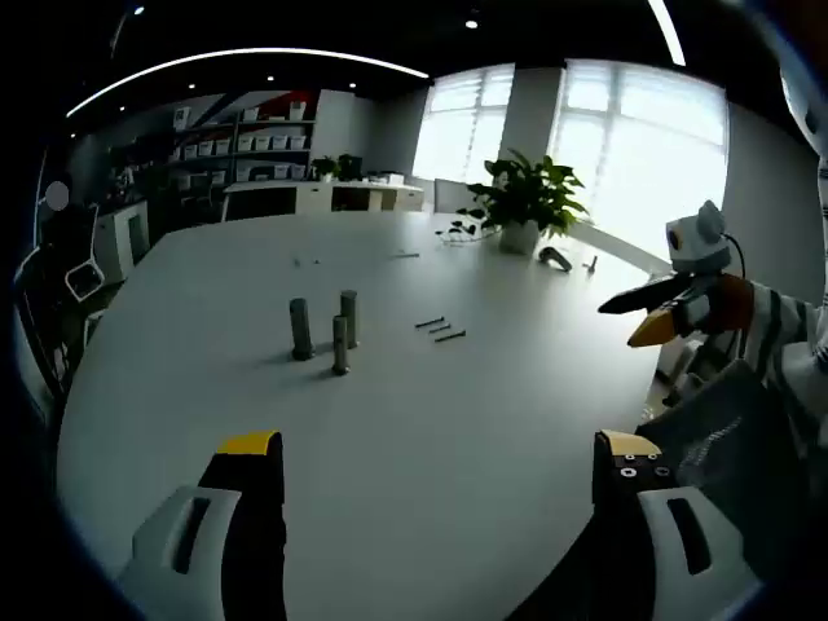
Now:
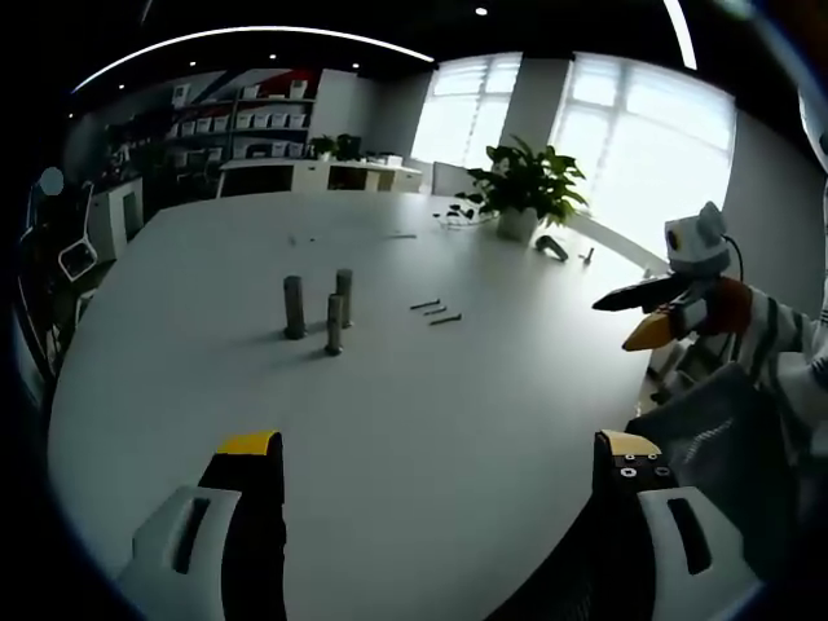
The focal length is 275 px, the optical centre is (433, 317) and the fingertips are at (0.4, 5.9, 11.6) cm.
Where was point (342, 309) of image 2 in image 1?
[347, 330]
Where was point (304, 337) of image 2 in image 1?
[312, 357]
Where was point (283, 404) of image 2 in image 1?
[290, 421]
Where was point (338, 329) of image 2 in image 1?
[344, 349]
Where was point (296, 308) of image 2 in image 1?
[303, 330]
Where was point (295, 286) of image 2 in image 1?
[301, 308]
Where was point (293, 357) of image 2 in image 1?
[300, 377]
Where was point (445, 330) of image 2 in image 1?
[450, 347]
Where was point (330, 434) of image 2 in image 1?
[338, 450]
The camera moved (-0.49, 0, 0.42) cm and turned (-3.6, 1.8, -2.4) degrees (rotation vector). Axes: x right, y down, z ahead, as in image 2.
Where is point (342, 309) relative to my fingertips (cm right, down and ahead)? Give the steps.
Same point in image 1: (347, 330)
Lens distortion: small
Without the rotation = (347, 330) rotated by (3.6, -1.8, 2.4) degrees = (337, 309)
Shift in x = 337 - 342 = -5 px, too small to triangulate
Depth ~ 24.1 cm
Right of the camera ~ -8.3 cm
Down from the camera ~ -0.7 cm
From the fingertips = (right, down, depth) - fingertips = (-8.3, -0.7, 24.1) - (0.4, 5.9, 11.6) = (-8.7, -6.6, 12.5) cm
Between the fingers? no
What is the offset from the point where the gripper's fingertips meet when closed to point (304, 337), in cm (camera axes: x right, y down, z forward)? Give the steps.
Same point in image 1: (312, 357)
Lens distortion: small
Without the rotation = (312, 357) rotated by (3.6, -1.8, 2.4) degrees = (301, 335)
Shift in x = 301 - 304 = -3 px, too small to triangulate
Depth ~ 27.1 cm
Right of the camera ~ -13.8 cm
Down from the camera ~ 2.1 cm
From the fingertips = (right, down, depth) - fingertips = (-13.8, 2.1, 27.1) - (0.4, 5.9, 11.6) = (-14.2, -3.8, 15.5) cm
Between the fingers? no
